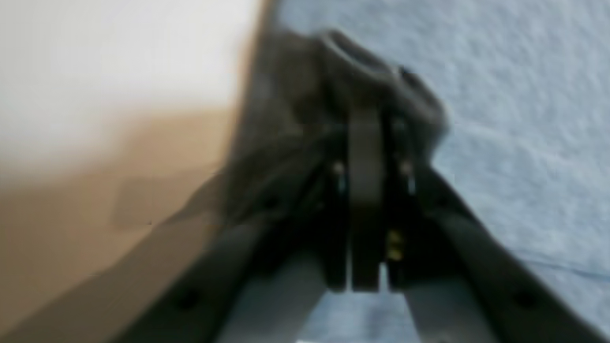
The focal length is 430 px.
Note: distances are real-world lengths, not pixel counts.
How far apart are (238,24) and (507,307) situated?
0.111 m

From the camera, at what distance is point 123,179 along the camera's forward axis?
0.399 feet

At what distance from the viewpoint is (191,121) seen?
0.128 m

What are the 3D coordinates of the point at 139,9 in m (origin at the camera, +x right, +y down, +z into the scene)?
(-0.046, -0.046, 0.127)

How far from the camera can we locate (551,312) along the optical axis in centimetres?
5.9

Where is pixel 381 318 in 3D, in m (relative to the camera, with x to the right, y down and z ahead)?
(0.024, 0.045, 0.129)

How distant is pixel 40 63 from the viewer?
12.0 centimetres

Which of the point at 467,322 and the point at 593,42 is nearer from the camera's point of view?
the point at 467,322

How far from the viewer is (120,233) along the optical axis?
12.0cm

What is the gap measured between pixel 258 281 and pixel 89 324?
2.64 inches

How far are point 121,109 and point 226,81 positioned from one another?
2.9 cm

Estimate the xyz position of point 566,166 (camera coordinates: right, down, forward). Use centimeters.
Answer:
(10.9, -0.2, 16.5)

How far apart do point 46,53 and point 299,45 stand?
0.068 m

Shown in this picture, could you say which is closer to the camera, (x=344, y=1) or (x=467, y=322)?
(x=467, y=322)

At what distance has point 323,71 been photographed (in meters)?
0.131

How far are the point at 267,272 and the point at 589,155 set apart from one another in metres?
0.167

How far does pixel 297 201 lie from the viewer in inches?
3.47

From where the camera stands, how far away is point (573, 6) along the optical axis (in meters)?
0.179

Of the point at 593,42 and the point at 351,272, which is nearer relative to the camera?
the point at 351,272

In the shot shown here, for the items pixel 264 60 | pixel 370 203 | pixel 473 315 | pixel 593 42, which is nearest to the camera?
pixel 473 315

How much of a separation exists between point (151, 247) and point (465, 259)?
85 mm

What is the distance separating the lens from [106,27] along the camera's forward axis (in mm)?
125

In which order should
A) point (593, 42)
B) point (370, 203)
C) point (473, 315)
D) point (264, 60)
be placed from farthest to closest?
point (593, 42)
point (264, 60)
point (370, 203)
point (473, 315)
